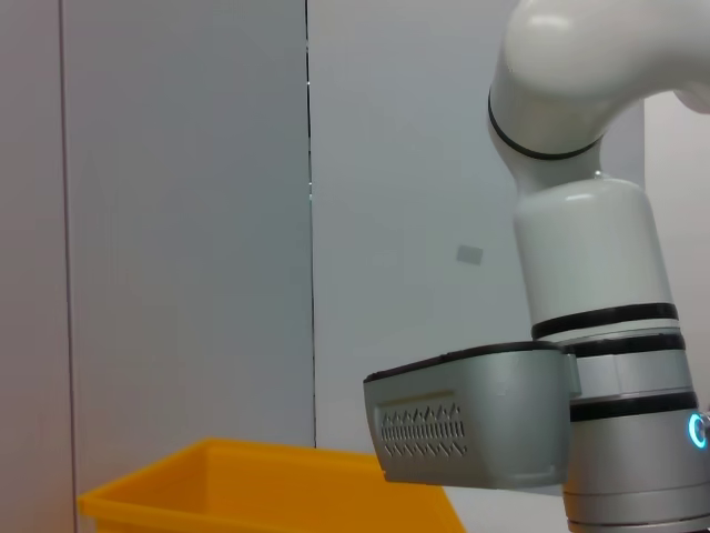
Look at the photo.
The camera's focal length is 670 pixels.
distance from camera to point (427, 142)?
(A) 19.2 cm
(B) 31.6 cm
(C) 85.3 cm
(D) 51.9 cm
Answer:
(C) 85.3 cm
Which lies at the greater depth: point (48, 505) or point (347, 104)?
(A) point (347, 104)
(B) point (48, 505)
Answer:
(A) point (347, 104)
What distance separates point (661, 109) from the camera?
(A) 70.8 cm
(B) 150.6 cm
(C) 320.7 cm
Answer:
(B) 150.6 cm
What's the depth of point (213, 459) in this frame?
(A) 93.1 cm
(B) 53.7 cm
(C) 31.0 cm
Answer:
(B) 53.7 cm
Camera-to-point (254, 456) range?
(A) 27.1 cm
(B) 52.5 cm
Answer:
(B) 52.5 cm
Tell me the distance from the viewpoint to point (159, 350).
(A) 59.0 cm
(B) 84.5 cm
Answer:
(A) 59.0 cm
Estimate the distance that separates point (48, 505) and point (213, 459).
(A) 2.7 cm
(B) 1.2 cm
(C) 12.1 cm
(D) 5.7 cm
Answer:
(C) 12.1 cm
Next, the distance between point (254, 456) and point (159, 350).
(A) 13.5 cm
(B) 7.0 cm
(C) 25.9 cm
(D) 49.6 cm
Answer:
(A) 13.5 cm
